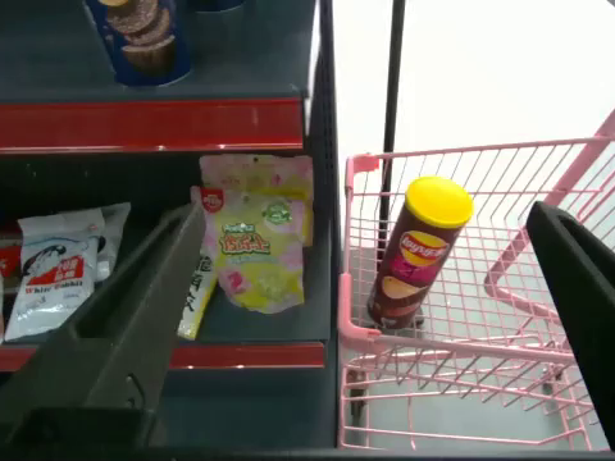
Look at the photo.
straight-line distance the spot at pixel x=545, y=41 to the yellow lid near x=440, y=201: 259.5 cm.
the yellow lid near x=440, y=201 distance from viewpoint: 41.3 cm.
the spot at pixel x=545, y=41 camera depth: 240.9 cm.
camera proximity the spot at pixel x=305, y=78 vs the spot at pixel x=308, y=243: The spot at pixel x=305, y=78.
